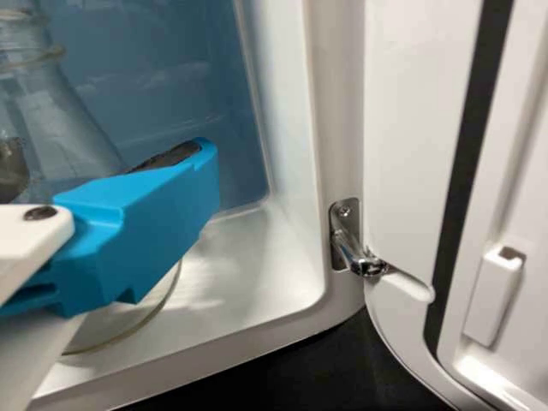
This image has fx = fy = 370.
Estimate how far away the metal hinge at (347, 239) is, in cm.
13.3
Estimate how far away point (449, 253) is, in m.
0.108
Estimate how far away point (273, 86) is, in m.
0.150
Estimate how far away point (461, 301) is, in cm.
11.4
